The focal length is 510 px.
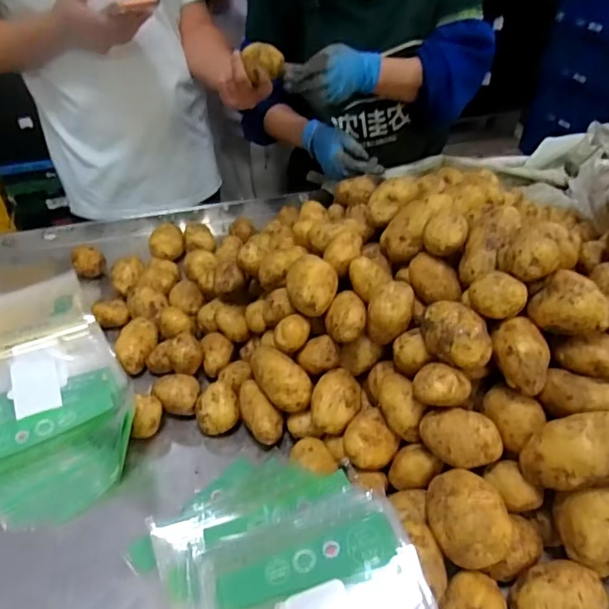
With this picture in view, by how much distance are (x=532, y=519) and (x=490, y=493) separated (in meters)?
0.104

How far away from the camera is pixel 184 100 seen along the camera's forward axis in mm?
1144

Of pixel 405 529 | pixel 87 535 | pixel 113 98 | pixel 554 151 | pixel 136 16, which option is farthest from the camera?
pixel 554 151

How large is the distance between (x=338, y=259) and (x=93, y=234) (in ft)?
2.124

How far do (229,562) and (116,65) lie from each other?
0.909m

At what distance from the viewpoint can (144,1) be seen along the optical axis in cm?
85.0

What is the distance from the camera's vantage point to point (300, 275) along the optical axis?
0.658 meters

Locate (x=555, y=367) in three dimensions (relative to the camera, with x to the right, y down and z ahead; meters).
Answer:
(0.279, 0.072, 0.573)

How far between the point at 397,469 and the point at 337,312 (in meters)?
0.206

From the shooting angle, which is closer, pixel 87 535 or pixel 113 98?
pixel 87 535

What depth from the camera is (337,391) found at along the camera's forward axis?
621 millimetres

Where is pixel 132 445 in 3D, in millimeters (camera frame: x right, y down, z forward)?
(-234, 192, 664)

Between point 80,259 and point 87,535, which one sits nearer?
point 87,535

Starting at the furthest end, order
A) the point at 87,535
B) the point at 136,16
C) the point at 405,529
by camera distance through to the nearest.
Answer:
the point at 136,16, the point at 87,535, the point at 405,529

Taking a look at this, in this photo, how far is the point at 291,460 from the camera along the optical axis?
583 millimetres

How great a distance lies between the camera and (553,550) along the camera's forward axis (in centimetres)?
54.5

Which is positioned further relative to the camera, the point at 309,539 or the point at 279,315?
the point at 279,315

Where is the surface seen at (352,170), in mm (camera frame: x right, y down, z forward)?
(88, -247, 976)

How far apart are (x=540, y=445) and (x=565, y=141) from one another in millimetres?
1031

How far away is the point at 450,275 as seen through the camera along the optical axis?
2.121ft

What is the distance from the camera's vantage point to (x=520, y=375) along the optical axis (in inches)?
20.93

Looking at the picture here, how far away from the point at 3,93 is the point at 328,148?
1413 mm

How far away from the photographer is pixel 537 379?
53.4 centimetres
